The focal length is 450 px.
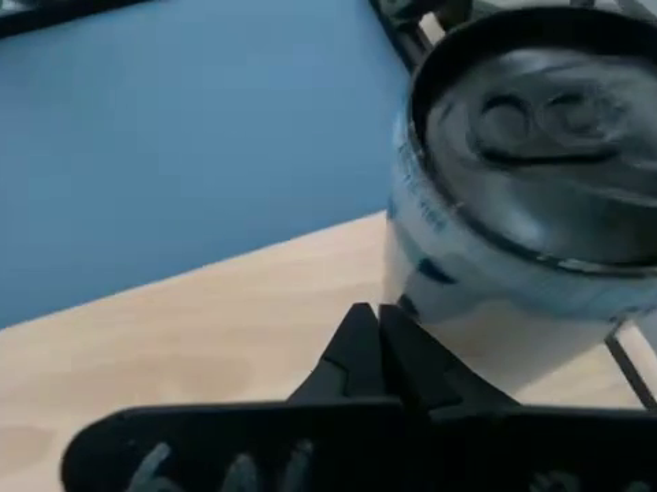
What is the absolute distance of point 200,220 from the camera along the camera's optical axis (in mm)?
312

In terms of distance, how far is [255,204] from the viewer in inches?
12.41

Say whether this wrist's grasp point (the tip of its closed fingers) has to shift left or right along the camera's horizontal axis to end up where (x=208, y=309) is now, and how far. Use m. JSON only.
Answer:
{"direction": "left", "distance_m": 0.074}

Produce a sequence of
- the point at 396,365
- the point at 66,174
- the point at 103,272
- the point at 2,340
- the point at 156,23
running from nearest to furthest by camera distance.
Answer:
the point at 396,365 → the point at 2,340 → the point at 103,272 → the point at 66,174 → the point at 156,23

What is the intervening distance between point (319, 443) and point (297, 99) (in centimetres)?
35.4

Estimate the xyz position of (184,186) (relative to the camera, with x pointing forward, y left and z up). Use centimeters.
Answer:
(32.8, 10.6, 4.4)

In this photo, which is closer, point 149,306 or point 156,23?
point 149,306

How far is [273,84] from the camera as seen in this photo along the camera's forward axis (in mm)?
373

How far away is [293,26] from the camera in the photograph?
40.7 centimetres

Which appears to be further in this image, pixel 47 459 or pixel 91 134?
pixel 91 134

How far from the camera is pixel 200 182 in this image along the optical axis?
32.9 cm

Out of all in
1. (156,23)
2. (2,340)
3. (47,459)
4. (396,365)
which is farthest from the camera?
(156,23)

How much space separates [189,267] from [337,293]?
12.0cm

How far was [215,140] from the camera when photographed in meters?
0.347

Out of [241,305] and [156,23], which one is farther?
[156,23]

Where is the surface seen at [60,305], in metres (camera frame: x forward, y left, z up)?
(0.288, 0.173, -0.039)

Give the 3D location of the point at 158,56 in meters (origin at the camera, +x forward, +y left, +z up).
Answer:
(0.402, 0.154, 0.171)

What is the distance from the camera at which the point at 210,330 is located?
221mm

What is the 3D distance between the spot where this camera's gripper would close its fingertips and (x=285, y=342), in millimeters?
114

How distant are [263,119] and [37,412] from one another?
24.6 centimetres

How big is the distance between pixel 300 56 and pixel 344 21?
5.9 centimetres

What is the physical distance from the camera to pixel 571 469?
1.44 inches

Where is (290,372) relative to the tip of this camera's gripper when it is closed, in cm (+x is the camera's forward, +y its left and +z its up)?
(9.7, 3.1, -4.0)

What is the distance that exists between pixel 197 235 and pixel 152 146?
0.314 feet

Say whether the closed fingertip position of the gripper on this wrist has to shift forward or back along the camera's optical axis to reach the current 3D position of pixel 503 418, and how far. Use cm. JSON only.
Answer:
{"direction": "back", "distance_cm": 6.5}

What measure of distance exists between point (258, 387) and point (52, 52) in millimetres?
393

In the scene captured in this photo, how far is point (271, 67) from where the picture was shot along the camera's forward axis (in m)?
0.382
